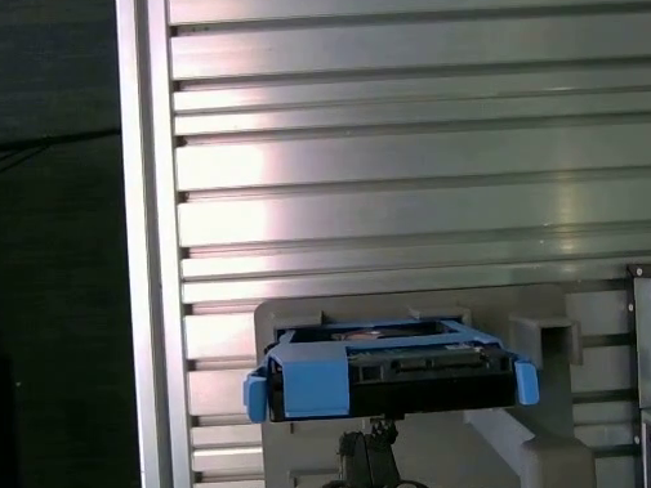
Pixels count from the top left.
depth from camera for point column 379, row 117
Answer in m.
0.360
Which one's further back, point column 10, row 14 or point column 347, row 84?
point column 10, row 14
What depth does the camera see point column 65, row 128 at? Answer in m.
1.157
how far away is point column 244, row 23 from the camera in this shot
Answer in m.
0.364
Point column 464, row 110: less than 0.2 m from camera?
no
